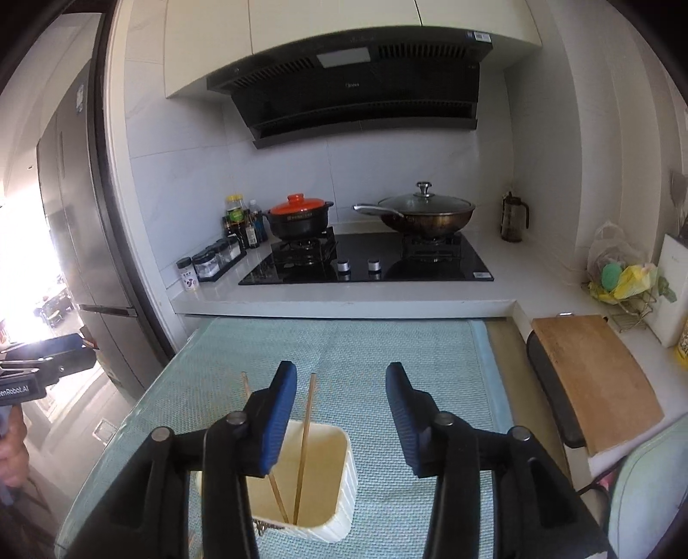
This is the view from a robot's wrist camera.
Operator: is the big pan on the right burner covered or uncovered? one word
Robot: Covered
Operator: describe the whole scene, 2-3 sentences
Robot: It's a home kitchen with a black range hood over a black two-burner cooktop, which holds a dark pot and a wide pan. In front, a blue-green cloth has a cream container with thin sticks in it, between or near two black gripper fingers. A tall grey fridge is on the left, along with part of a hand and another device, and a brown board and a plastic bag are on the right.
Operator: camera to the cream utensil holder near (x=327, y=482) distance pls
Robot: 24.6 cm
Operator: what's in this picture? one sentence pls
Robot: A kitchen seen from a gripper camera, with black gripper fingers over a blue-green cloth, a cream container holding thin sticks, and a cooktop with cookware behind.
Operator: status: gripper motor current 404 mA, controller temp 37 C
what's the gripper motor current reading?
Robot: 404 mA
